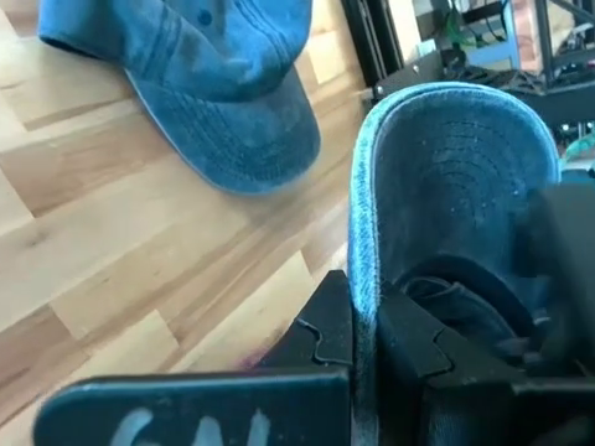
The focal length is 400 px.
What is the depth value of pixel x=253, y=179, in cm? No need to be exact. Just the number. 32
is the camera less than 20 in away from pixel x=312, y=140 Yep.
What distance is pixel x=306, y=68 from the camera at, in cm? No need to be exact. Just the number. 41
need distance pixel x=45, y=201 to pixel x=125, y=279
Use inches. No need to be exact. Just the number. 3
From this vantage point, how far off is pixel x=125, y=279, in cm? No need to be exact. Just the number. 27
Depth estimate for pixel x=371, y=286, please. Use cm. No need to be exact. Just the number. 9
